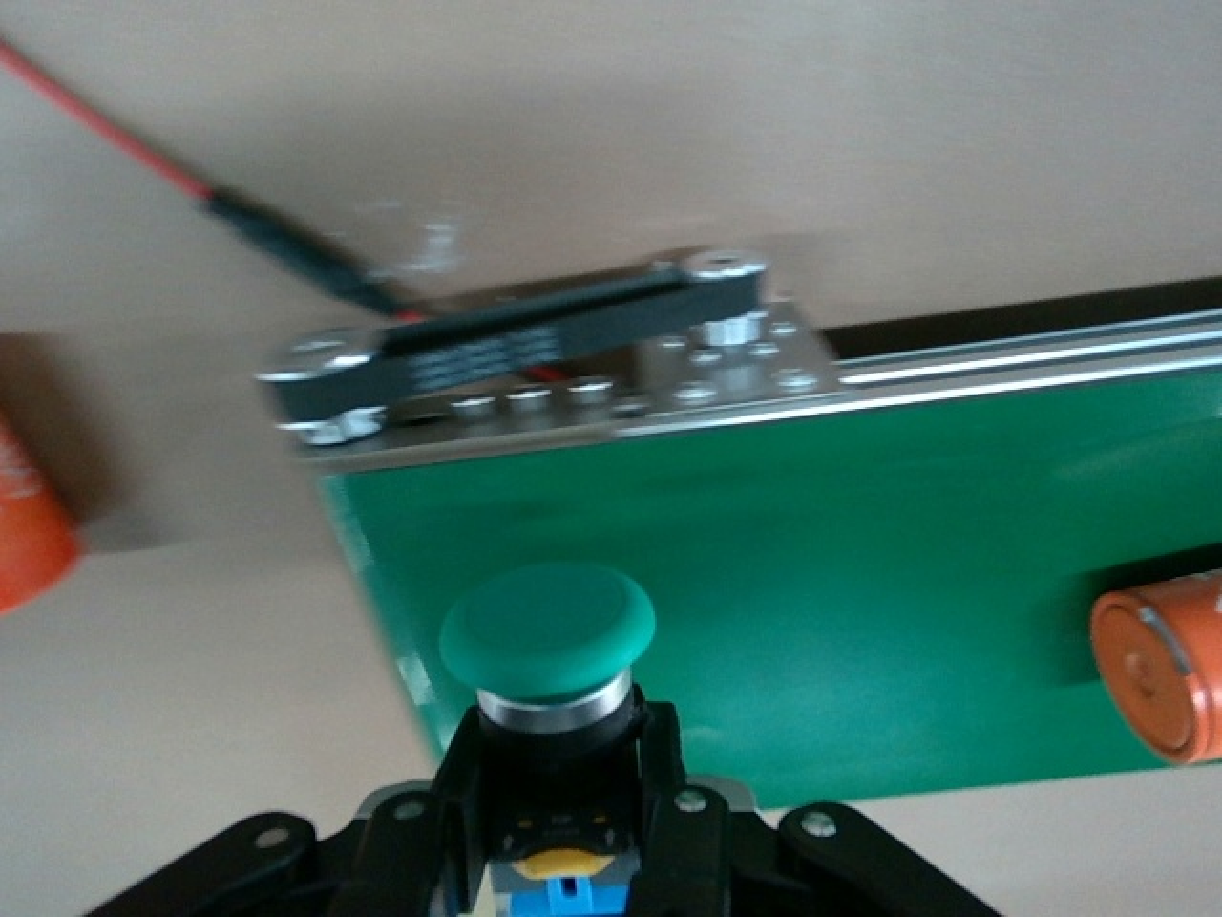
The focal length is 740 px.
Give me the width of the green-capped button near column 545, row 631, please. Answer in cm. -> 4.0
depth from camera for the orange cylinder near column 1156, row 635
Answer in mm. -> 183
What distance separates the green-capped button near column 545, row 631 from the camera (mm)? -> 135
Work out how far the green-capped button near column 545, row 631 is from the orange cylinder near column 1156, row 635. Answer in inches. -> 6.1
